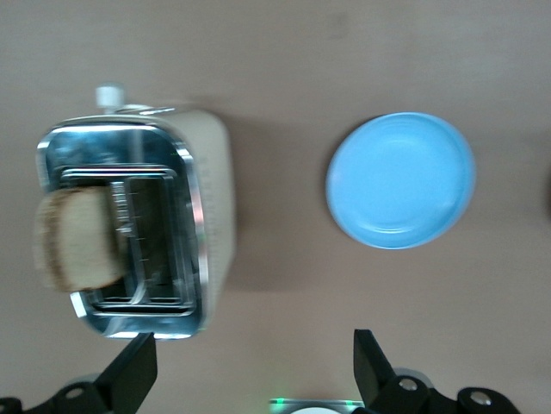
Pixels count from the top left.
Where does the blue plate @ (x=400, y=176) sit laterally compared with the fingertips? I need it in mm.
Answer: right by 186 mm
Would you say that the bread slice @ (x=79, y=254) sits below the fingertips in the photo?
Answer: no
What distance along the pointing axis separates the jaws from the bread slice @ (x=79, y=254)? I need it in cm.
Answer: 14.4 cm
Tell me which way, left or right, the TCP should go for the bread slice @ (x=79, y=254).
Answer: left
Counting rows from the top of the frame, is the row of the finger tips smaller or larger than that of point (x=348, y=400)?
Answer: smaller
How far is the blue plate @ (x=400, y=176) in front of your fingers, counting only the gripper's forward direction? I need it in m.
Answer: 0.324 m
